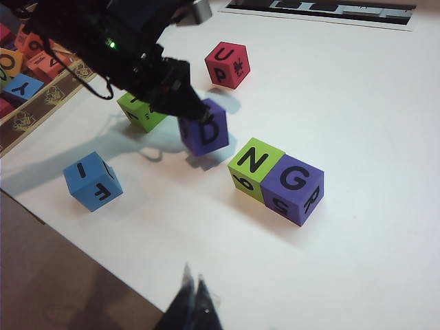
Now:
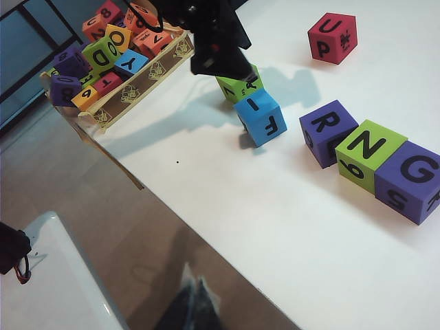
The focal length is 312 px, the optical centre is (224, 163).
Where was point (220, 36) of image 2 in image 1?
moved
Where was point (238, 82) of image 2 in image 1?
[141, 107]
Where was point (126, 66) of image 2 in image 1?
[18, 91]
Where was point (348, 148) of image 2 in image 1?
[238, 163]
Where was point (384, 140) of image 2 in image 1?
[267, 155]
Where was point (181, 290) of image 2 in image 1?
[102, 326]
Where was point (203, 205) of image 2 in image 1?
[108, 232]
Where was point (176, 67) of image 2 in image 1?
[76, 91]
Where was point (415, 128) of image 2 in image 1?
[295, 142]
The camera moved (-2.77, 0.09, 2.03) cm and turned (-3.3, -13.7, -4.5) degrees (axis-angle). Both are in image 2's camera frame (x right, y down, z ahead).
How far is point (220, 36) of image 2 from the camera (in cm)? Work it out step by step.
Match in image 1: it moved, so can't triangulate
Depth ~ 30.5 cm
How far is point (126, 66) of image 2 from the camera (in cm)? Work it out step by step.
Match in image 1: (18, 91)
Lens distortion: small
Without the rotation = (18, 91) rotated by (3.3, 13.7, 4.5) degrees = (116, 69)
Shift in x = 116 - 126 = -10 px
Pixels from centre = 116 - 224 = -108 px
Depth = (focal length * move right - pixels from centre * move ahead) / shift = (312 * (-2.77) - (-108) * 2.03) / (-10) = (-864.24 - (-219.24)) / (-10) = -645 / (-10) = 64.5 cm
